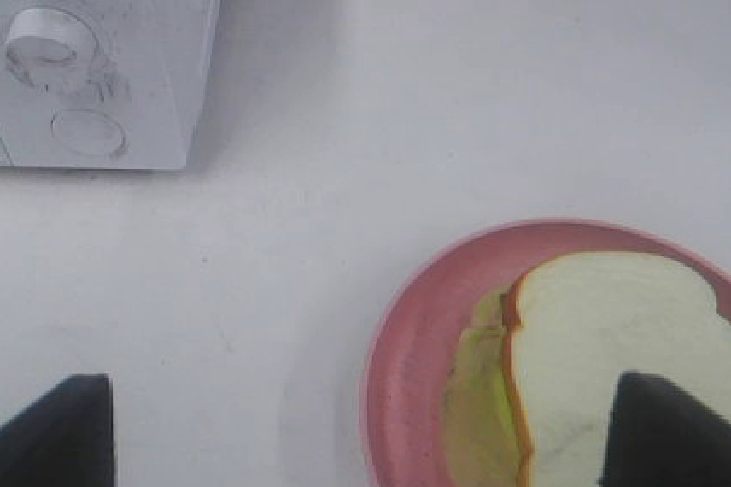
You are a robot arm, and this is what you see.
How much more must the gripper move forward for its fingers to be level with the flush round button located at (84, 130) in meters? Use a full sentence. Only counting the approach direction, the flush round button located at (84, 130) is forward of the fingertip plane by 0.322 meters.
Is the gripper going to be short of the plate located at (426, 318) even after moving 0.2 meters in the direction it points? Yes
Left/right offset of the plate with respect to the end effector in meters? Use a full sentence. The lateral shift required before the jaws line up with the plate is 0.036 meters right.
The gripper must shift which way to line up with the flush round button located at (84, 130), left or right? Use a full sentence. Compared with the jaws, the flush round button located at (84, 130) is off to the left.
